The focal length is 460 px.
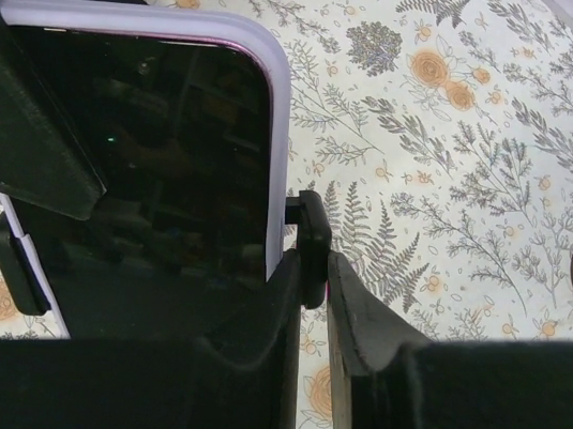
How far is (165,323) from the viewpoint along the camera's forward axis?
15.3cm

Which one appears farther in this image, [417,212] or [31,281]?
[417,212]

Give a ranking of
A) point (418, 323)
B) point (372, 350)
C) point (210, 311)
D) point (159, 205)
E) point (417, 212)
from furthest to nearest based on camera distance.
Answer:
point (417, 212) > point (418, 323) > point (210, 311) > point (159, 205) > point (372, 350)

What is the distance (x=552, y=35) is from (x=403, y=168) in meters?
0.256

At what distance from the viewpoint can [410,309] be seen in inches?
15.19

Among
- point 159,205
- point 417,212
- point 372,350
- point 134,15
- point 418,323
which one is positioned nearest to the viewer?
point 372,350

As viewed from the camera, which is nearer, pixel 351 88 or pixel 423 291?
pixel 423 291

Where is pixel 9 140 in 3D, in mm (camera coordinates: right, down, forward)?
(-61, -16, 105)

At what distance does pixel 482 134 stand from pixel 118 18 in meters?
0.416

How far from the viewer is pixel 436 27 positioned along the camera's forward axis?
46.4cm

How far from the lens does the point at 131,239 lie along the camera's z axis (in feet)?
0.432

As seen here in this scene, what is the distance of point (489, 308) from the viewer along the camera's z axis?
39.7 centimetres

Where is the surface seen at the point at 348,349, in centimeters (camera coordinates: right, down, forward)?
(1.0, 2.2, 7.4)

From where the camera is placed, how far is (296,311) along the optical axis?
0.095 meters

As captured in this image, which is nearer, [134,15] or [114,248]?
[134,15]

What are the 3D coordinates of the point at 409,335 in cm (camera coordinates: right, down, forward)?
(2.2, 2.1, 8.0)

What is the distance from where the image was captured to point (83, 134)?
11.1cm

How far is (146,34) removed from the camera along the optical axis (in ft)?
0.311

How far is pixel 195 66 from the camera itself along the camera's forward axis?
0.098 metres

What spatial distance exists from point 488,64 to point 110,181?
45.3 centimetres

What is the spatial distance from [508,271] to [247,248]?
13.87 inches

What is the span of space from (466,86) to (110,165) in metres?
0.421
